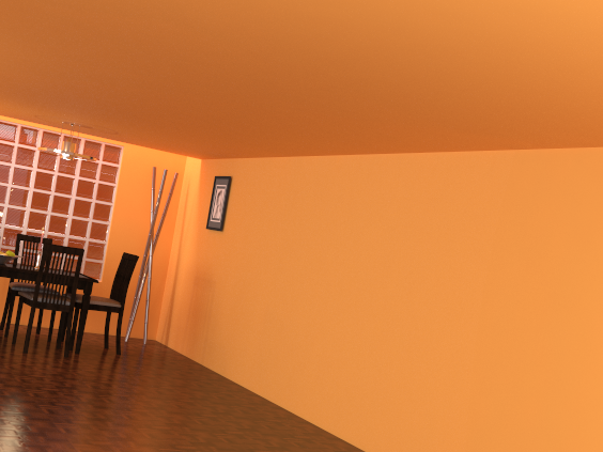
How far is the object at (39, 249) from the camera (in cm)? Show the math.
Edges: (43, 228), (36, 267)
Physical span ≈ 30.8 cm
Span in pixels = sqrt((43 - 36)^2 + (267 - 228)^2) = 40 px
Focal length ≈ 950 px
Depth = focal length * physical span / span in pixels = 950 * 30.8 / 40 = 731.5 cm
